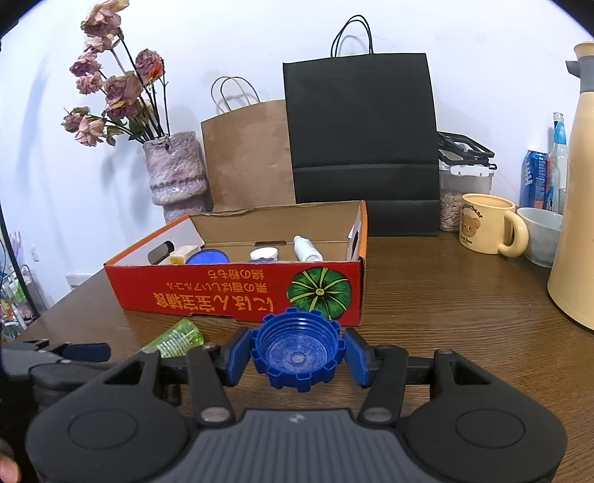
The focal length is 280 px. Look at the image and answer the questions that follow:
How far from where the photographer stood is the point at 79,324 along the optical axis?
0.308m

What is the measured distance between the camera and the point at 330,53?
1.426ft

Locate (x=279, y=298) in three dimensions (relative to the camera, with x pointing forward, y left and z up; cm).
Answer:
(26.0, 1.8, -2.9)

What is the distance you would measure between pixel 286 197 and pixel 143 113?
35.4 cm

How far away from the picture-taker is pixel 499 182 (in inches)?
18.46

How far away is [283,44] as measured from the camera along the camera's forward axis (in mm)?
442

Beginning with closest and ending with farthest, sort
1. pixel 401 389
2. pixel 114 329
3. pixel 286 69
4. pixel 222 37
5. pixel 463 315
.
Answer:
pixel 401 389 < pixel 463 315 < pixel 114 329 < pixel 286 69 < pixel 222 37

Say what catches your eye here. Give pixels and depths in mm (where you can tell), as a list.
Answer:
- tall cream jug [575,223]
- white bowl [542,234]
- brown paper bag [249,156]: 512 mm
- blue ribbed screw cap [296,351]: 140 mm
- yellow bear mug [486,223]: 337 mm
- black paper bag [360,141]: 414 mm

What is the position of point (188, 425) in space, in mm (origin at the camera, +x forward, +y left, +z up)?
(51, 25, -35)

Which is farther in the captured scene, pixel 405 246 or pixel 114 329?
pixel 405 246

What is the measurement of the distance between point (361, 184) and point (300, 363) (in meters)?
0.379

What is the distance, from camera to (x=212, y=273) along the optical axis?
0.261 m

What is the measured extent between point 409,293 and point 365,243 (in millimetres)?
92

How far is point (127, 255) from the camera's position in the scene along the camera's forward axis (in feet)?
1.134

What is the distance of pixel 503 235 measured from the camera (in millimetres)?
332

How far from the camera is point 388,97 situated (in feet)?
1.210

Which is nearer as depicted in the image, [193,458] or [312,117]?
[193,458]

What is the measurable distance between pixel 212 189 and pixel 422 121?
45.1cm
